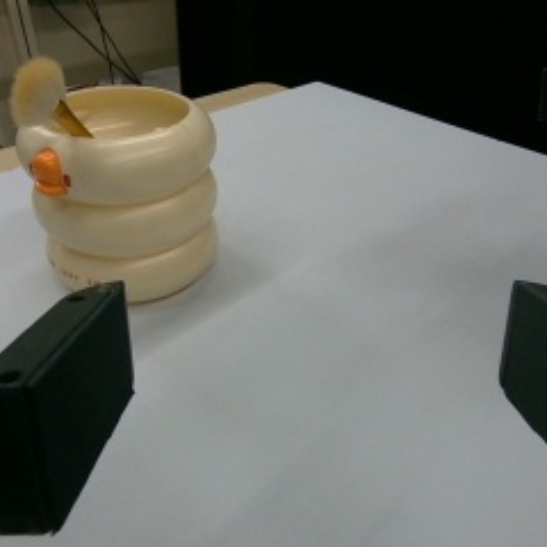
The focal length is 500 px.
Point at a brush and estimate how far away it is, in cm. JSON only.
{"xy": [37, 92], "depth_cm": 20.0}
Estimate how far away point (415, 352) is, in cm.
26.7
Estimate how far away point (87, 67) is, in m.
1.62
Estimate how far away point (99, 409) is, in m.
0.08
